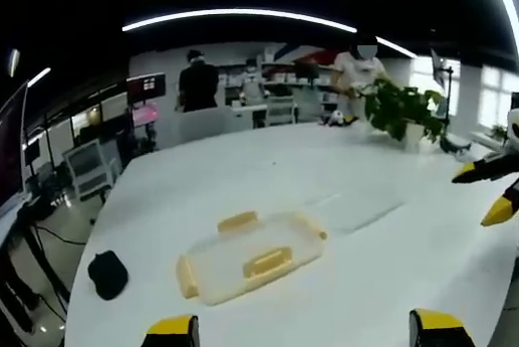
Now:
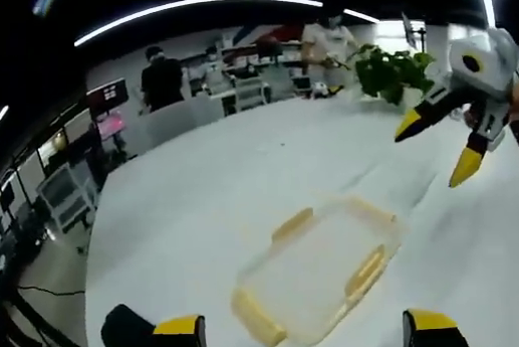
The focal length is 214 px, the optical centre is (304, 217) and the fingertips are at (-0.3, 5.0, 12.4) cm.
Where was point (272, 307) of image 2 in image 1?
[199, 273]
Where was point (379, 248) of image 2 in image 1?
[284, 249]
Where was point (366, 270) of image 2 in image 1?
[264, 261]
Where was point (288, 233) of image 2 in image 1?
[233, 228]
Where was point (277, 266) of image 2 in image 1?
[218, 249]
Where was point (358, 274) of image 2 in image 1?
[255, 262]
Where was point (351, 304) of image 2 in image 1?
[252, 286]
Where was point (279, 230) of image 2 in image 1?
[223, 223]
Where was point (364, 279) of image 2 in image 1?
[265, 269]
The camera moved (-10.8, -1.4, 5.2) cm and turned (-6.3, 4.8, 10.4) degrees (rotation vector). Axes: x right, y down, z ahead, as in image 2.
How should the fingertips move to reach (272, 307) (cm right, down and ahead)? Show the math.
In image 1: (199, 273)
Lens distortion: too large to triangulate
Depth by eye ≈ 18.5 cm
Right of the camera ≈ -3.0 cm
Down from the camera ≈ 8.4 cm
From the fingertips = (right, down, depth) − fingertips = (-3.0, 8.4, 18.5) − (-0.3, 5.0, 12.4) = (-2.7, 3.4, 6.1) cm
Would the fingertips close on that exact spot? no
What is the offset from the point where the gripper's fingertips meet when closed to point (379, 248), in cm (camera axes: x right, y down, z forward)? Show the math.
In image 1: (284, 249)
Lens distortion: small
Without the rotation = (284, 249) rotated by (6.3, -4.8, -10.4) degrees = (270, 230)
Disparity in x = 270 − 379 = -109 px
Pixels from centre = 270 − 304 = -34 px
Depth = (focal length × move right − pixels from centre × move ahead) / disparity = (214 × (-10.8) − (-34) × 5.2) / (-109) = (-2311.2 − (-176.8)) / (-109) = -2134.4 / (-109) = 19.6 cm
Right of the camera ≈ 7.2 cm
Down from the camera ≈ 3.1 cm
From the fingertips = (right, down, depth) − fingertips = (7.2, 3.1, 19.6) − (-0.3, 5.0, 12.4) = (7.5, -1.9, 7.2) cm
Would the fingertips close on that exact spot? no
